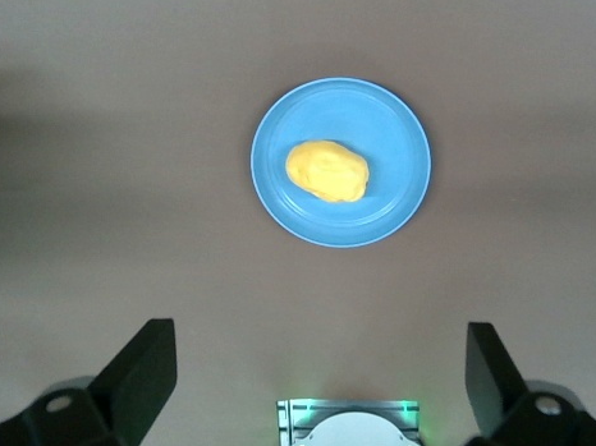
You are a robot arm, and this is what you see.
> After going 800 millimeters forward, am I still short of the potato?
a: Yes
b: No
b
